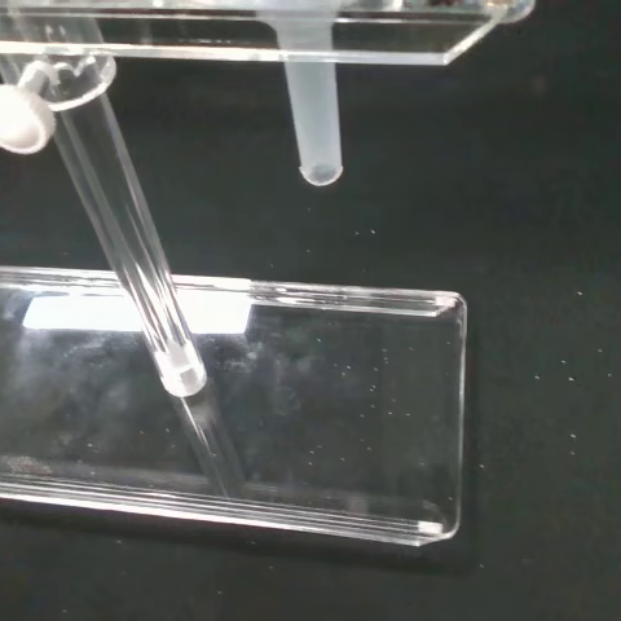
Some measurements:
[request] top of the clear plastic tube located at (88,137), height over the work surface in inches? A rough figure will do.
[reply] 5 in
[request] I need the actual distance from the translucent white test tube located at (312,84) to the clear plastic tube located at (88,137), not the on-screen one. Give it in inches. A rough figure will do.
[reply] 2 in
